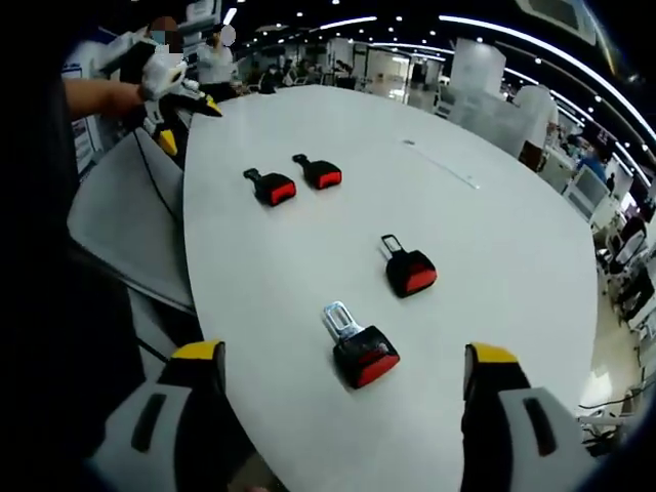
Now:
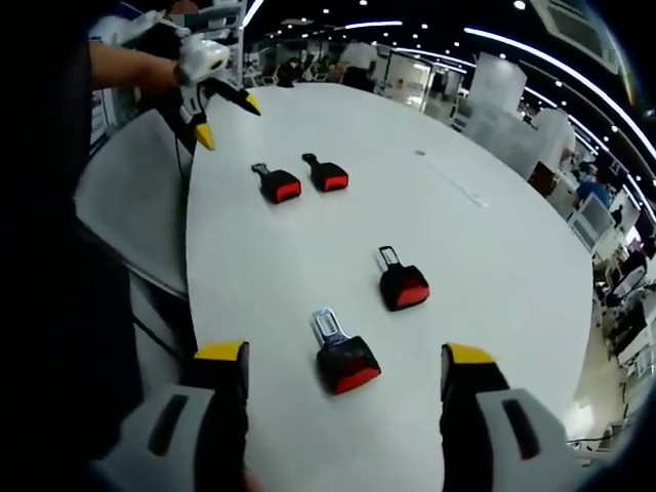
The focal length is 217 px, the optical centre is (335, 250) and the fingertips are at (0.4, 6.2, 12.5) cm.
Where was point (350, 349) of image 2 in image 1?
[366, 340]
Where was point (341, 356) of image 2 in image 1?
[358, 349]
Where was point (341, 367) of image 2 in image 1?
[359, 359]
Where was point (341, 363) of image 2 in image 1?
[359, 355]
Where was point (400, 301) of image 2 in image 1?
[409, 287]
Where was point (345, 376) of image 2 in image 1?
[365, 368]
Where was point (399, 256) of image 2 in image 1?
[401, 243]
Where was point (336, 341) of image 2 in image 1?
[351, 334]
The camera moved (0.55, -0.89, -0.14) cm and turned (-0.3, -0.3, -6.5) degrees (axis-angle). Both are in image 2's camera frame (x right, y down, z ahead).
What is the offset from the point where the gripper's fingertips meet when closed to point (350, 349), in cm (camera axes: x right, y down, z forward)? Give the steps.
In image 1: (366, 340)
Lens distortion: small
With the camera's turn undone = (366, 340) rotated by (0.3, 0.3, 6.5) degrees = (357, 342)
Disparity in x = 357 - 350 = 7 px, too small to triangulate
Depth by eye ≈ 18.2 cm
Right of the camera ≈ 1.3 cm
Down from the camera ≈ 8.9 cm
From the fingertips = (right, down, depth) - fingertips = (1.3, 8.9, 18.2) - (0.4, 6.2, 12.5) = (0.9, 2.7, 5.7) cm
Between the fingers? no
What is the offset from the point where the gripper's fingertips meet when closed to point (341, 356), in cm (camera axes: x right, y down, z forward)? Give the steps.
In image 1: (358, 349)
Lens distortion: small
With the camera's turn undone = (358, 349) rotated by (0.3, 0.3, 6.5) degrees = (348, 350)
Disparity in x = 348 - 341 = 7 px, too small to triangulate
Depth by eye ≈ 17.7 cm
Right of the camera ≈ 0.6 cm
Down from the camera ≈ 9.5 cm
From the fingertips = (right, down, depth) - fingertips = (0.6, 9.5, 17.7) - (0.4, 6.2, 12.5) = (0.2, 3.3, 5.2) cm
Between the fingers? no
